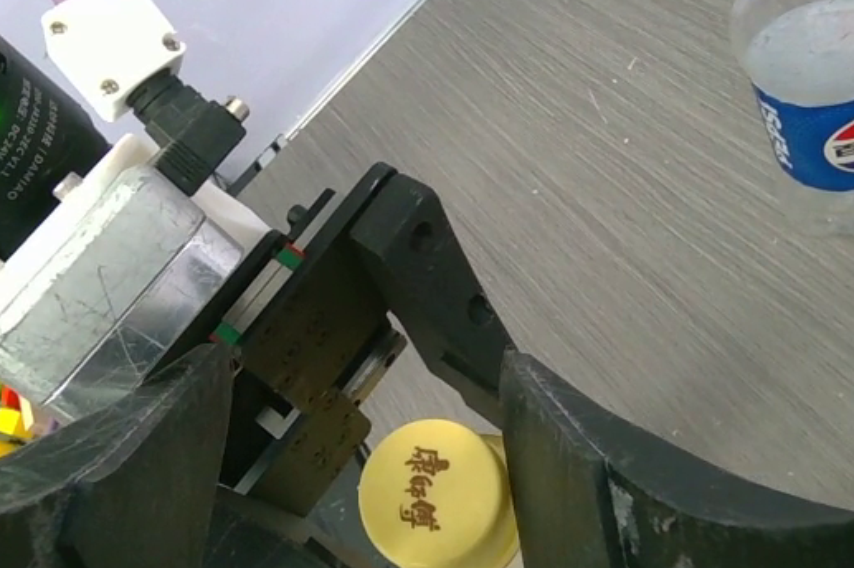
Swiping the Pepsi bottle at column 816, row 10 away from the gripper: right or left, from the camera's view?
Right.
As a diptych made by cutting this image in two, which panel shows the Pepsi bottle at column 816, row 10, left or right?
Right.
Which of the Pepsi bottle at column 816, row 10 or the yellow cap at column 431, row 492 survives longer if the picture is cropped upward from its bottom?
The Pepsi bottle.
